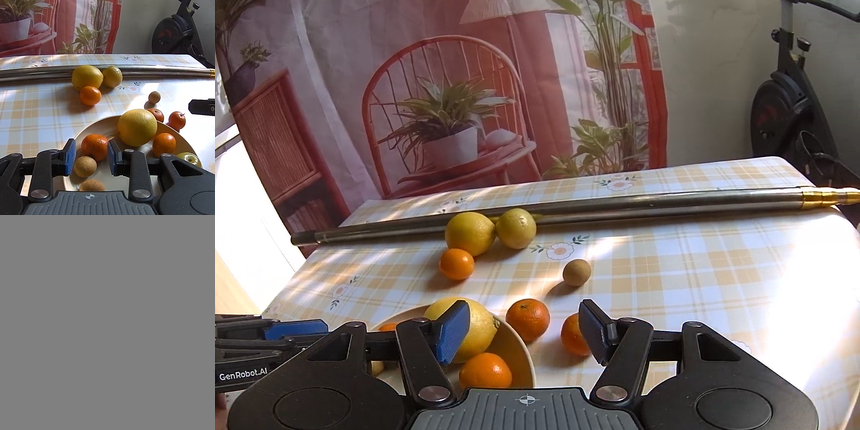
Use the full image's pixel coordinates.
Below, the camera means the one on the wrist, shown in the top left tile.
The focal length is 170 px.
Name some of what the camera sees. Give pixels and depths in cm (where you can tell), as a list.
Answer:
- exercise bike [181,31]: 112.2 cm
- big yellow citrus [137,127]: 23.5 cm
- green fruit [188,158]
- cream plate [105,128]: 26.6 cm

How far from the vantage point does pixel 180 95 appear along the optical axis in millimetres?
408

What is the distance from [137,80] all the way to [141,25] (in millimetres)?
1240

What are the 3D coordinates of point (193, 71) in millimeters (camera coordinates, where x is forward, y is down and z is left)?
(488, -109, -272)

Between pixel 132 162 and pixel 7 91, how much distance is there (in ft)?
1.046

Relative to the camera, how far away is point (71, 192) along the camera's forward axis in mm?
62

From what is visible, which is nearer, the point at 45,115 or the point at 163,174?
the point at 163,174

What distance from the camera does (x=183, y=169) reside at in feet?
0.276

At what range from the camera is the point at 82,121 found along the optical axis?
29.4cm

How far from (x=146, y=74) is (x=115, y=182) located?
304mm

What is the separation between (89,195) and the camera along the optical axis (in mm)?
61

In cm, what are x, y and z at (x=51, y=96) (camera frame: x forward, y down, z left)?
(32.6, -2.1, 11.0)

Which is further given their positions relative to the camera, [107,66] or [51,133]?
[107,66]

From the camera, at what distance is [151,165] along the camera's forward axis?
0.321ft

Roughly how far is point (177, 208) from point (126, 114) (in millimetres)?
198

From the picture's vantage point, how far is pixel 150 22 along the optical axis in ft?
4.734

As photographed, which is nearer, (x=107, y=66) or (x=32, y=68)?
(x=32, y=68)

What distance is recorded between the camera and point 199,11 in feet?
3.771
